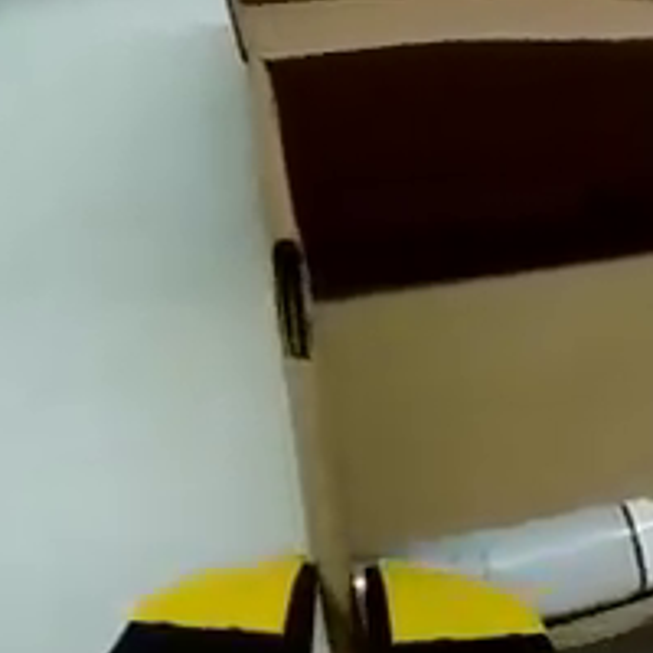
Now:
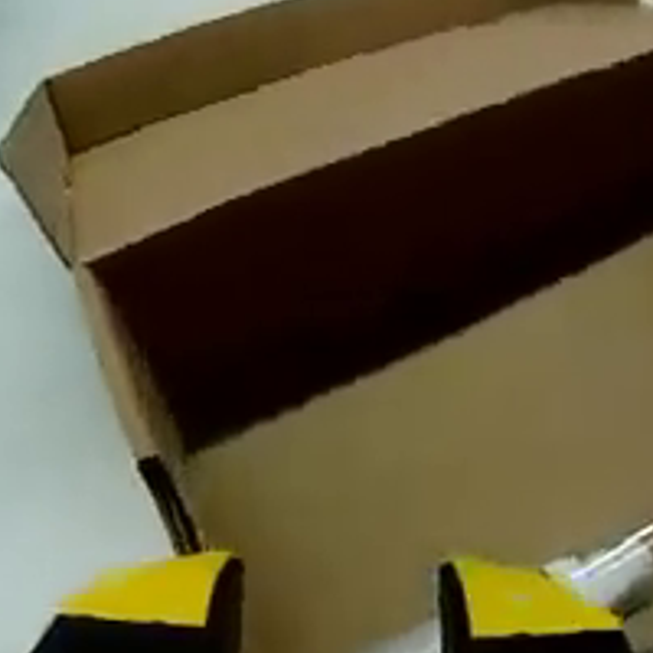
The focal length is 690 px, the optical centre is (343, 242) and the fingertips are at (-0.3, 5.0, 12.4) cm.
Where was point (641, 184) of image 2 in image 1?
out of view
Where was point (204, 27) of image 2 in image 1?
out of view
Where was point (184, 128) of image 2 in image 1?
[367, 4]
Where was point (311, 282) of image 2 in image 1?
[471, 160]
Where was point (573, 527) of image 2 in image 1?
out of view
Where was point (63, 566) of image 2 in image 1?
[163, 391]
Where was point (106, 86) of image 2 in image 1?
out of view
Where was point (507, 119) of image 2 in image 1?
out of view
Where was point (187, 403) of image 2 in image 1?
[320, 249]
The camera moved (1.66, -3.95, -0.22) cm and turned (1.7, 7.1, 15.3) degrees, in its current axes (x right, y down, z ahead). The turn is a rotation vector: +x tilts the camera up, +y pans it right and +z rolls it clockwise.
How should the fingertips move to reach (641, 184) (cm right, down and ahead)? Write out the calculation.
Match in image 1: out of view, so can't triangulate
Estimated depth ≈ 28.7 cm
Right of the camera ≈ 13.3 cm
Down from the camera ≈ -2.6 cm
Offset = (right, down, depth) − fingertips = (13.3, -2.6, 28.7) − (-0.3, 5.0, 12.4) = (13.6, -7.6, 16.3) cm
Between the fingers? no
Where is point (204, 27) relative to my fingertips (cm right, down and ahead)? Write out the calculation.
Match in image 1: out of view, so can't triangulate
Estimated depth ≈ 31.9 cm
Right of the camera ≈ -6.8 cm
Down from the camera ≈ -10.4 cm
Offset = (right, down, depth) − fingertips = (-6.8, -10.4, 31.9) − (-0.3, 5.0, 12.4) = (-6.5, -15.4, 19.5) cm
Between the fingers? no
